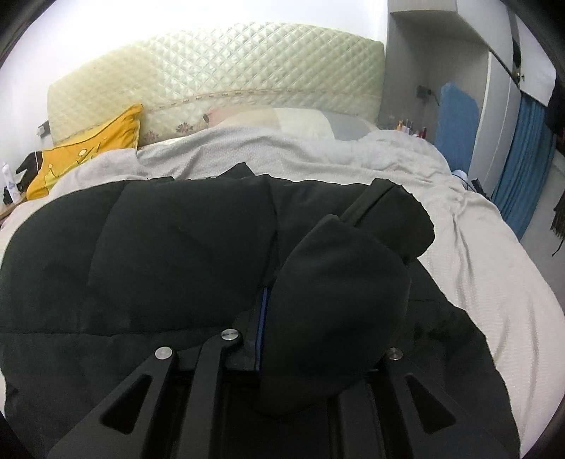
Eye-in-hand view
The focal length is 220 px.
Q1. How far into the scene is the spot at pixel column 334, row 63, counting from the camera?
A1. 72.7 centimeters.

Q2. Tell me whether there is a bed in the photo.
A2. Yes, there is.

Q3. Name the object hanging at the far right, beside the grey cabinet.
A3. a blue curtain

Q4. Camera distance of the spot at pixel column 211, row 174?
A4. 42.9 centimeters.

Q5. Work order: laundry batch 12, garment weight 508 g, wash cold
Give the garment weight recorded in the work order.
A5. 508 g

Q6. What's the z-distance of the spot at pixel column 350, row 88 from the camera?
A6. 82.0 centimeters.

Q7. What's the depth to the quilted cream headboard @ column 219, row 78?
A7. 70.3 centimeters.

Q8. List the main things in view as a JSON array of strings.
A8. ["black puffer jacket", "bed", "quilted headboard", "yellow pillow", "white bedding", "blue curtain", "grey cabinet"]

